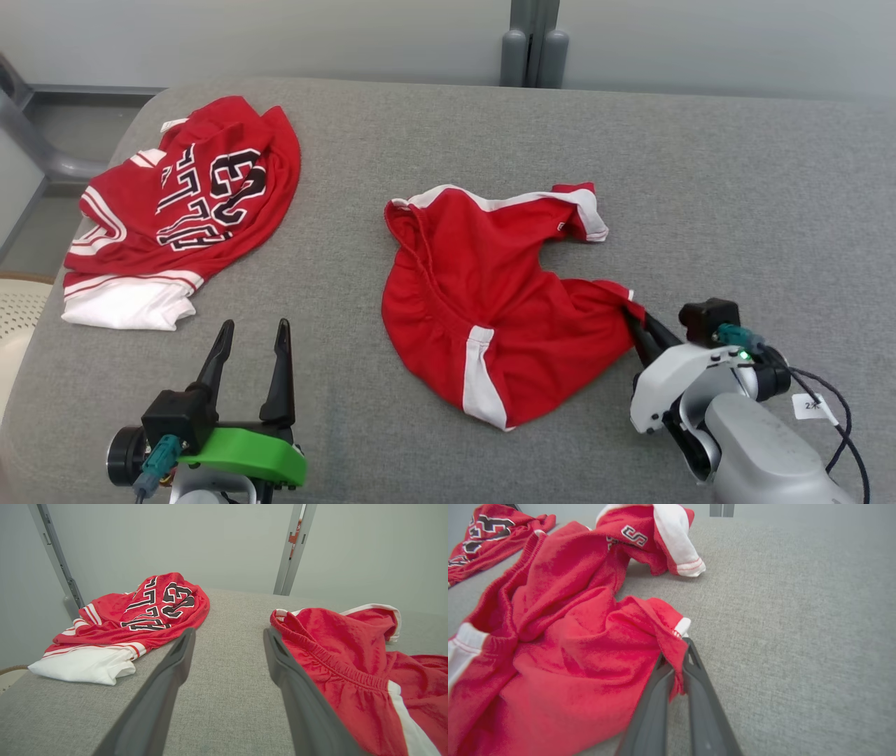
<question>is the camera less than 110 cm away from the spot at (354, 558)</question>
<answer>yes</answer>
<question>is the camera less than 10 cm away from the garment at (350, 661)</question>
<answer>no</answer>
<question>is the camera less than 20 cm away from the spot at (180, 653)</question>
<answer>yes</answer>
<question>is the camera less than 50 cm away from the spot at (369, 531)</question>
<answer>no</answer>
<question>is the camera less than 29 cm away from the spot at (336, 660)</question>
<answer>yes</answer>
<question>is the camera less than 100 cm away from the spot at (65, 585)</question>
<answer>yes</answer>
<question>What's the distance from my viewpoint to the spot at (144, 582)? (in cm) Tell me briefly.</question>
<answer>Maybe 32.8 cm.</answer>
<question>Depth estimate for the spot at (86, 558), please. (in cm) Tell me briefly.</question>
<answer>Depth: 73.1 cm.</answer>
